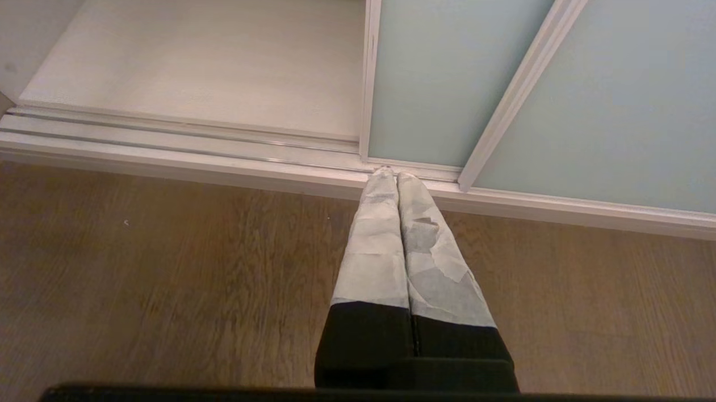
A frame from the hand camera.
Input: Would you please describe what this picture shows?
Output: A gripper with pale, tape-like wrapping on its black fingers points toward a white-framed sliding door with frosted panels above a brown wooden floor.
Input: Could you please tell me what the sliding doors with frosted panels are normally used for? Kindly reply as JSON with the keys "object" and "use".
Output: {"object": "sliding doors", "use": "closing off a space such as a closet or cabinet"}
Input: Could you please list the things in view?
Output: Gripper fingers, sliding doors, door tracks, wooden floor
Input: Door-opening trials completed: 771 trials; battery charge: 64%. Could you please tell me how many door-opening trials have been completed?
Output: 771 door-opening trials have been completed.
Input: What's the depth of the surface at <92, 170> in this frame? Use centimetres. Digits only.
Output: 77.9
